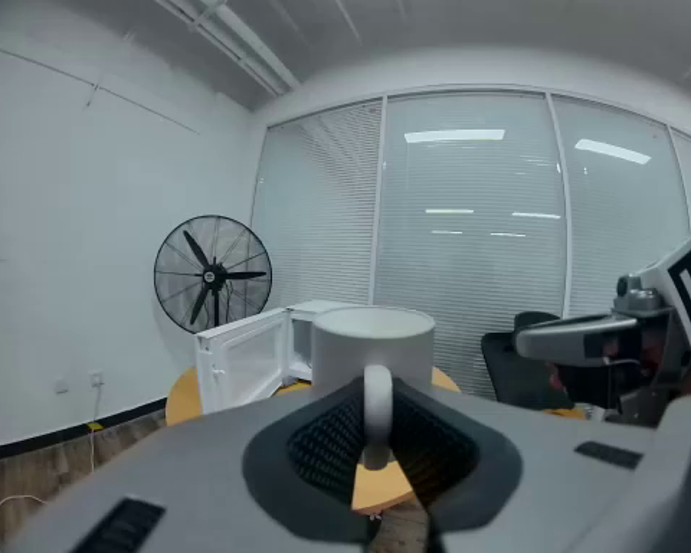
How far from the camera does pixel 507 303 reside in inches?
37.32

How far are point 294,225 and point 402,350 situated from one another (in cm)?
153.6

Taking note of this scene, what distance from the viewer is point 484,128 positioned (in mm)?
990

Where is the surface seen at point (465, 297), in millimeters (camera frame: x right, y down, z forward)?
(637, 113, 1044)

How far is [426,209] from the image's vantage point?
114.3cm

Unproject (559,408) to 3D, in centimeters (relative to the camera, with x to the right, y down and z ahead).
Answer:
(92.4, 59.9, 60.0)

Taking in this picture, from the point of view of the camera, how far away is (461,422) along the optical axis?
0.192 ft

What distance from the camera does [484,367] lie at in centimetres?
98.2

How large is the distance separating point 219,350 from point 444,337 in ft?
3.499

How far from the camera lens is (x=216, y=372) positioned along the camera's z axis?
36.9 centimetres

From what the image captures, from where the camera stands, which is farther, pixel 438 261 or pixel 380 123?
pixel 380 123

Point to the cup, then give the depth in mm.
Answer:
(372, 346), 114 mm

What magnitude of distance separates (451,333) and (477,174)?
0.909 meters

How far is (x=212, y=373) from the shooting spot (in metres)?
0.365

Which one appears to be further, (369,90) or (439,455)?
(369,90)

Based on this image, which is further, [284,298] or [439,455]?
[284,298]

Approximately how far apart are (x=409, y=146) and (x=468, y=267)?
32.48 inches

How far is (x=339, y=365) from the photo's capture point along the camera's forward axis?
120mm
